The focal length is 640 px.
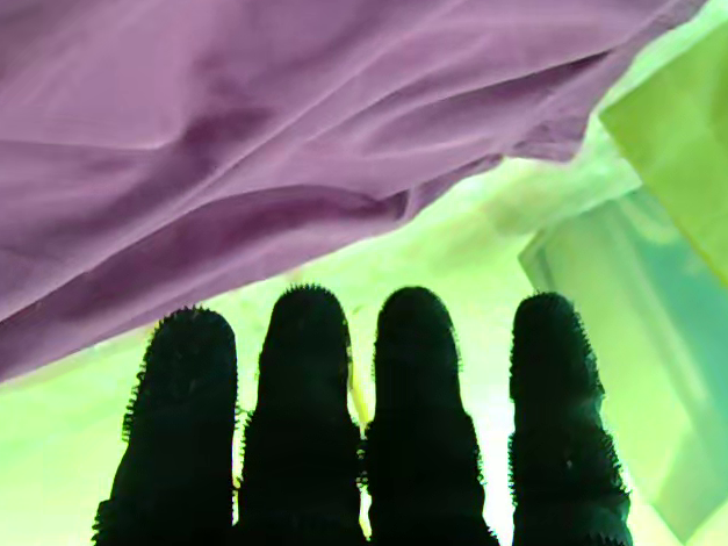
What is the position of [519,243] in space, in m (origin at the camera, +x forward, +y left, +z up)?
(0.706, -0.179, 0.033)

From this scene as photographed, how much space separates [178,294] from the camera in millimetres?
334

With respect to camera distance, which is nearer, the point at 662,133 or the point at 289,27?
the point at 289,27

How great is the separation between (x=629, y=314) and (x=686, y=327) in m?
0.093

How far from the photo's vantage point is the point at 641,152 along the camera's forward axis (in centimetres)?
43.9

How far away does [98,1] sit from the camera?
0.547 ft

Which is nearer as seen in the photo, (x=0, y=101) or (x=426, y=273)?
(x=0, y=101)

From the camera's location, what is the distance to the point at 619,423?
0.694 metres

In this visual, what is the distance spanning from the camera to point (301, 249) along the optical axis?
361 mm

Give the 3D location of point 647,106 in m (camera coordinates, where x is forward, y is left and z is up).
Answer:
(0.430, -0.202, 0.119)

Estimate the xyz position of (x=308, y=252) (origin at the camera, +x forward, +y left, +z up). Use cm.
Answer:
(37.0, 3.0, 1.2)

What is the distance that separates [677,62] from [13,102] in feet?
1.313

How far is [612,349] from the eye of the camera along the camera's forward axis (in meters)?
0.720

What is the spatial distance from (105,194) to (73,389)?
0.218 metres

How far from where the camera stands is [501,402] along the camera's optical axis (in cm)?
65.3

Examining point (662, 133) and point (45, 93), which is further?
point (662, 133)

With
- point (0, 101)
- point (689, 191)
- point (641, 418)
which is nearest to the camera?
point (0, 101)

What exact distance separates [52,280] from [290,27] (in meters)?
0.137

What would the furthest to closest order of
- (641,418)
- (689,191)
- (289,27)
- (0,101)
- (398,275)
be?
(641,418) → (398,275) → (689,191) → (289,27) → (0,101)

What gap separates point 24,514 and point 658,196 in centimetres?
51.5

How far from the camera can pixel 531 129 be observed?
398 mm

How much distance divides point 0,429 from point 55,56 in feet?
1.027

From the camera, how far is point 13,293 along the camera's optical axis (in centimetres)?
26.2
